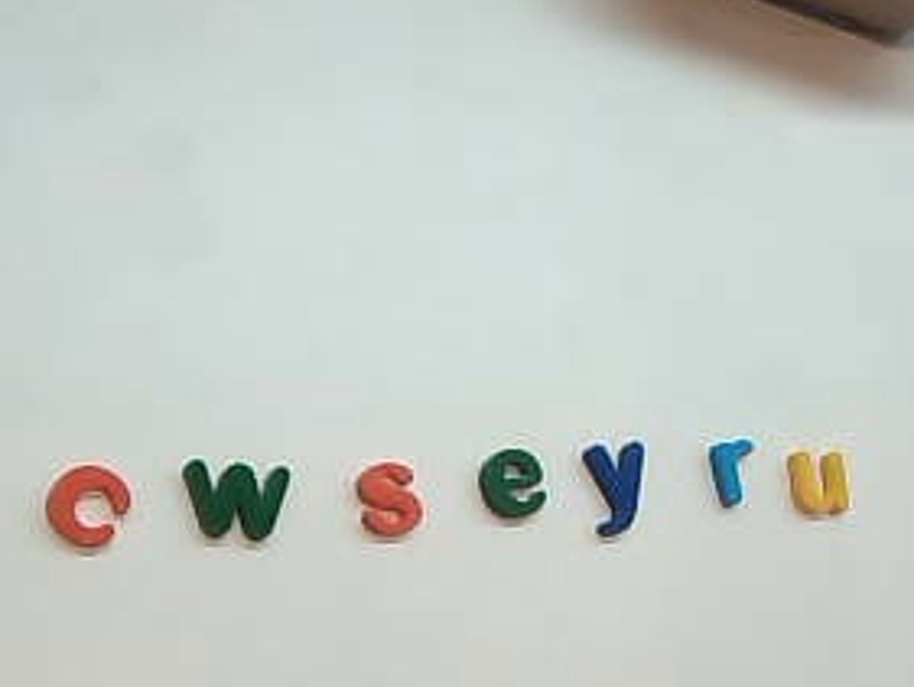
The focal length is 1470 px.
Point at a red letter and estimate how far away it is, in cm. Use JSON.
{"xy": [86, 480], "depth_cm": 44.1}
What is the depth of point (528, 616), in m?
0.498
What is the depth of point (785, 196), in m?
0.583
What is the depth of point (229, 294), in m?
0.476
